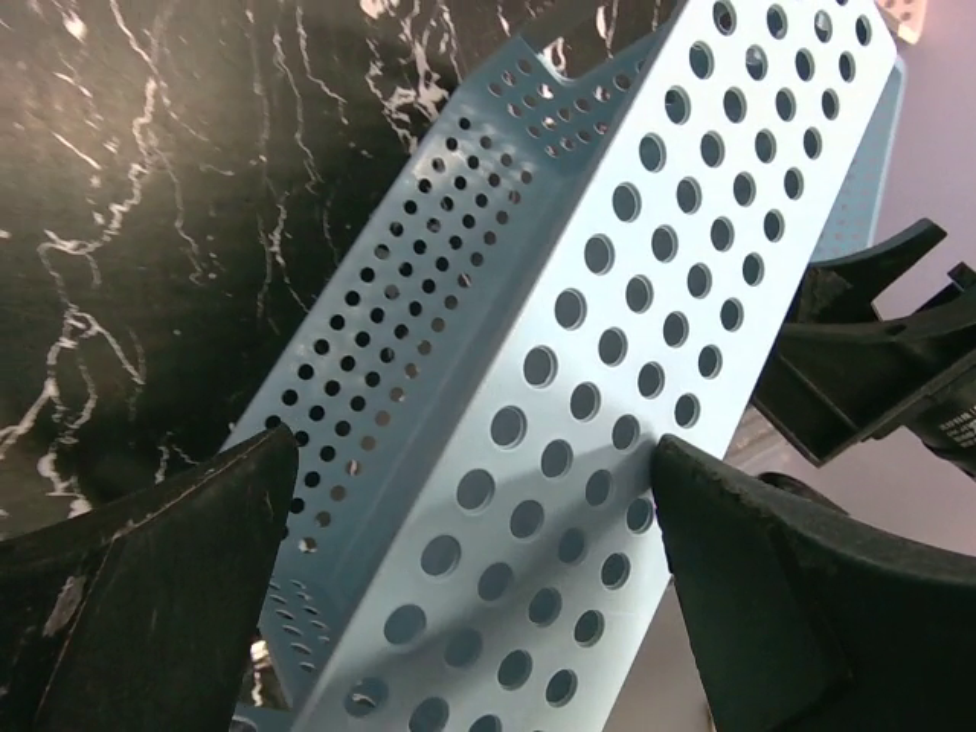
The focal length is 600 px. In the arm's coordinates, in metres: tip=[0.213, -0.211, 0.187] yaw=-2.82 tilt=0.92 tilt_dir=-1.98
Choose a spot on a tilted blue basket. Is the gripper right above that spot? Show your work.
Tilted blue basket: pixel (610, 351)
Spot straight below the gripper: (469, 446)
Error right in the image ≈ 0.024 m
Error up in the image ≈ 0.025 m
Image right, in the arm's axes = (cos(yaw), sin(yaw)) = (cos(-2.82), sin(-2.82)) = (-0.949, -0.316)
Image up, in the arm's axes = (-sin(yaw), cos(yaw)) = (0.316, -0.949)
Move = error right × image right + error up × image up = 0.024 × (-0.949, -0.316) + 0.025 × (0.316, -0.949) = (-0.015, -0.031) m
Goal = tip + move = (0.213, -0.211) + (-0.015, -0.031) = (0.198, -0.242) m
Distance to move = √((-0.015)² + (-0.031)²) = 0.034 m
Lined up (within 0.02 m)? 0.034 ≥ 0.02, so no
